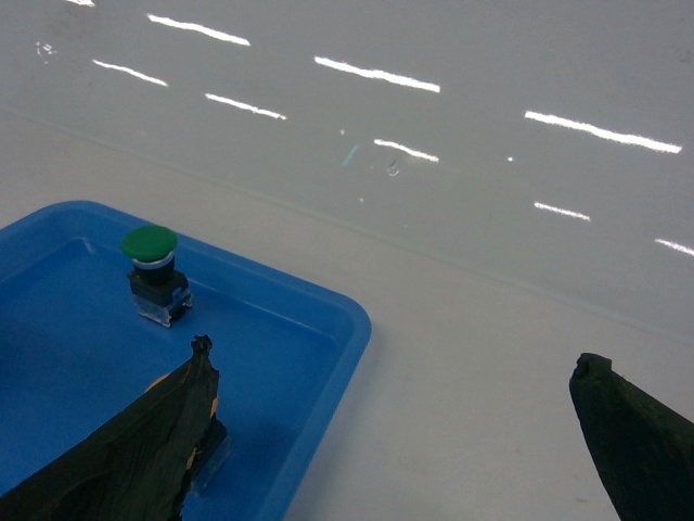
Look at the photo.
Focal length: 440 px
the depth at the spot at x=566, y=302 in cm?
45.1
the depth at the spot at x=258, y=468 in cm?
27.4
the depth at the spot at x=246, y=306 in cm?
37.6
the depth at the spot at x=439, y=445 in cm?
30.8
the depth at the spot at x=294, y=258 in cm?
44.2
